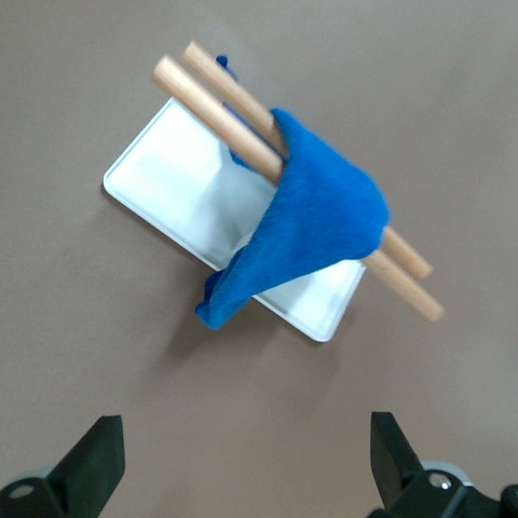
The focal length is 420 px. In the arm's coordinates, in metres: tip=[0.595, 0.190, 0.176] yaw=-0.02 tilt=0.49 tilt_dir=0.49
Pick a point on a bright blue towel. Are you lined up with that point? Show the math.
Bright blue towel: at (326, 218)
Where the gripper would land: (165, 375)
Error right in the picture ≈ 0.066 m
Error up in the picture ≈ 0.098 m
Picture right, in the arm's axes = (cos(yaw), sin(yaw)) = (cos(-0.02), sin(-0.02)) = (1.000, -0.020)
Picture up, in the arm's axes = (-sin(yaw), cos(yaw)) = (0.020, 1.000)
Move = error right × picture right + error up × picture up = 0.066 × (1.000, -0.020) + 0.098 × (0.020, 1.000) = (0.068, 0.097) m
Goal = tip + move = (0.595, 0.190) + (0.068, 0.097) = (0.663, 0.287) m
Length of the move = √(0.068² + 0.097²) = 0.118 m
Lined up (within 0.02 m)? 0.118 ≥ 0.02, so no
